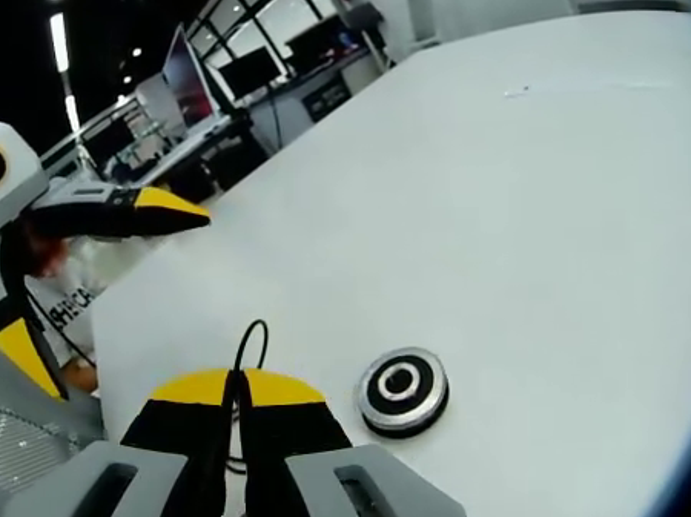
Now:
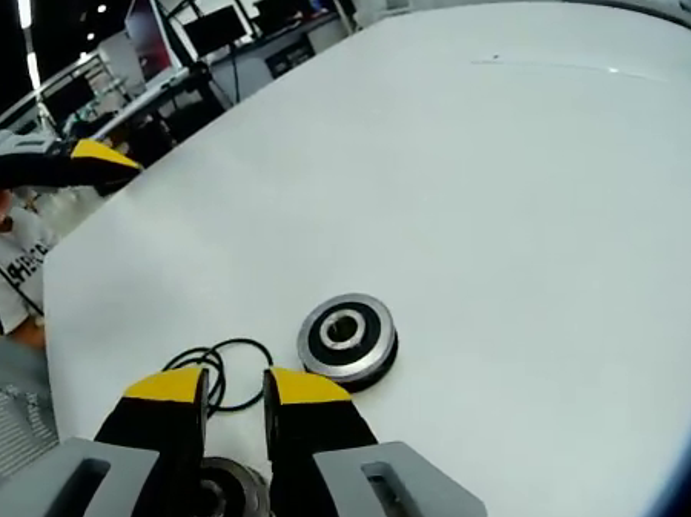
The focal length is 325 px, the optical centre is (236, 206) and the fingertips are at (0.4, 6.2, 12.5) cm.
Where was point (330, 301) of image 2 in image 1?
[388, 355]
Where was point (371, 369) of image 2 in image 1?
[424, 417]
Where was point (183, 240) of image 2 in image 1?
[238, 291]
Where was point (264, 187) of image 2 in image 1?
[315, 238]
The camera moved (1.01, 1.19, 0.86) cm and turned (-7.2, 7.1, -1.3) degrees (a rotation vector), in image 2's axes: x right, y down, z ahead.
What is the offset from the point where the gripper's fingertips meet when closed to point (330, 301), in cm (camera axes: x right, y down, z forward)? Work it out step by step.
Match in image 1: (388, 355)
Lens distortion: too large to triangulate
Depth ≈ 13.9 cm
Right of the camera ≈ 4.3 cm
Down from the camera ≈ 4.3 cm
From the fingertips = (right, down, depth) - fingertips = (4.3, 4.3, 13.9) - (0.4, 6.2, 12.5) = (3.9, -1.9, 1.4) cm
Between the fingers? no
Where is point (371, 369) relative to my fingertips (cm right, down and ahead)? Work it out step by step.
Match in image 1: (424, 417)
Lens distortion: too large to triangulate
Depth ≈ 10.4 cm
Right of the camera ≈ 5.1 cm
Down from the camera ≈ 6.1 cm
From the fingertips = (right, down, depth) - fingertips = (5.1, 6.1, 10.4) - (0.4, 6.2, 12.5) = (4.7, -0.1, -2.1) cm
Between the fingers? maybe
